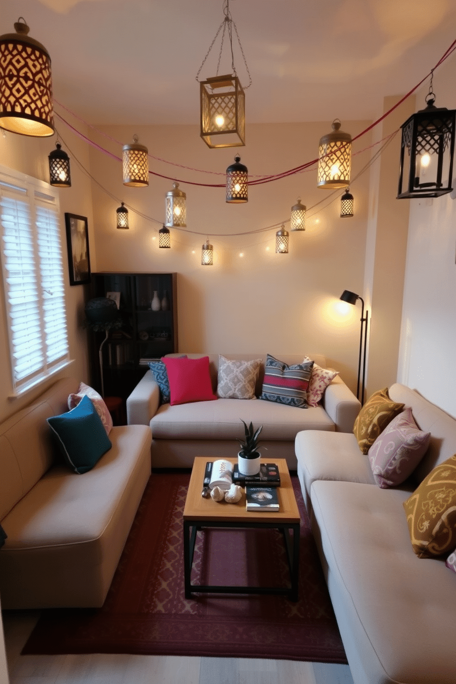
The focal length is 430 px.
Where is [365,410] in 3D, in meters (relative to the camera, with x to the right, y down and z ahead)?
(0.94, 0.47, 2.93)

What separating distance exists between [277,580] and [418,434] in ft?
3.61

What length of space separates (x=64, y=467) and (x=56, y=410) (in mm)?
393

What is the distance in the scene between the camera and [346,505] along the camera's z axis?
222 cm

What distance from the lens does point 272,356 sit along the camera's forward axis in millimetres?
4008

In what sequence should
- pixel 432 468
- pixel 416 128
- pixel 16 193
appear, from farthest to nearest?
pixel 16 193 → pixel 432 468 → pixel 416 128

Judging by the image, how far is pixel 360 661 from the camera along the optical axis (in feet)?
5.16

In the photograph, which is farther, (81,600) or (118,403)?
(118,403)

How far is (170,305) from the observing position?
4.24 m

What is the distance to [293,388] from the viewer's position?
3.70 meters

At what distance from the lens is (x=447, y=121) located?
1790mm

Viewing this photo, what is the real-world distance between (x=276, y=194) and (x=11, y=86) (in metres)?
3.31

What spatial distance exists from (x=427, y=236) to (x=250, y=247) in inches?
64.1

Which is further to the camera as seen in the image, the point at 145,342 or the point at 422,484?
the point at 145,342

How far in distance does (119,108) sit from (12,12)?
1.45m

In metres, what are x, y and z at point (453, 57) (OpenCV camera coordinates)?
(1.44, -1.82, 2.76)

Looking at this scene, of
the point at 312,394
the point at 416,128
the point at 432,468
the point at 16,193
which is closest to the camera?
the point at 416,128

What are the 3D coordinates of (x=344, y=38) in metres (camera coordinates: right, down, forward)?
(0.68, -1.78, 2.53)

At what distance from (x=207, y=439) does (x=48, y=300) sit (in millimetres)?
1599

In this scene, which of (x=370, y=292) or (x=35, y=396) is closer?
(x=35, y=396)

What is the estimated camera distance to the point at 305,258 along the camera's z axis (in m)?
4.21

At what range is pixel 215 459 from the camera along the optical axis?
2797 mm

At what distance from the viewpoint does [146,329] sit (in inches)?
172
